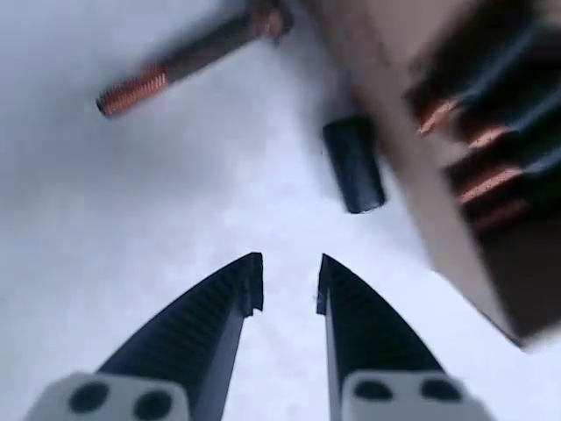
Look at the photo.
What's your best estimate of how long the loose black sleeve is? Approximately 3.6cm.
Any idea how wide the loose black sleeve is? Approximately 1.6cm.
